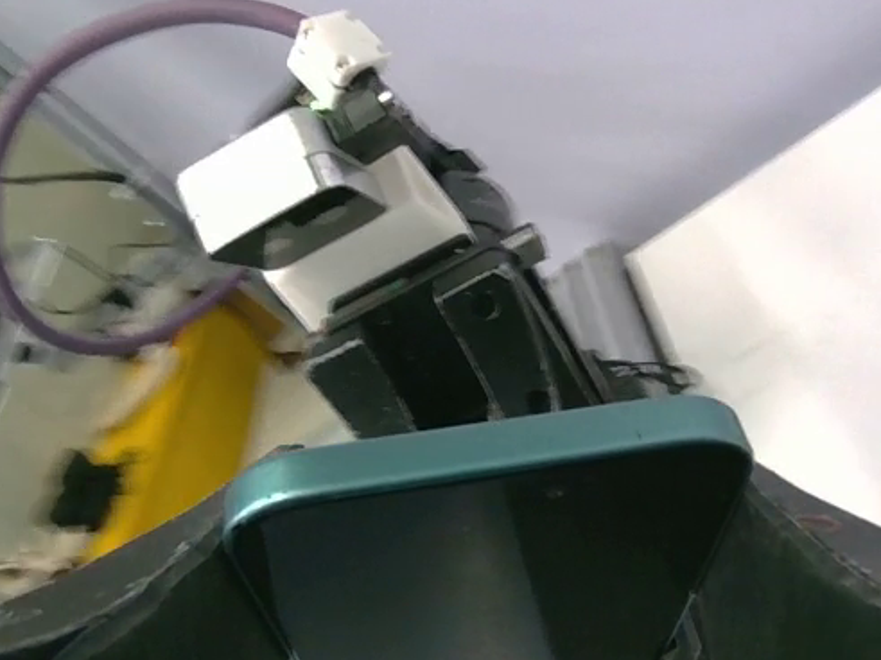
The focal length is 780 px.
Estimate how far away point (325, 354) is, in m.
0.230
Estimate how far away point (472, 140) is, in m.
0.779
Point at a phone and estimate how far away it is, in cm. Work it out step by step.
Pixel: (472, 558)
Edge pixels: (271, 624), (707, 560)
Span in the image = sqrt((707 - 271)**2 + (624 - 560)**2) = 441 px
Real span ~ 6.5 cm
Distance from the camera = focal length * real span / span in the image = 780 * 6.5 / 441 = 11.5 cm
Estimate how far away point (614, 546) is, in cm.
10.9
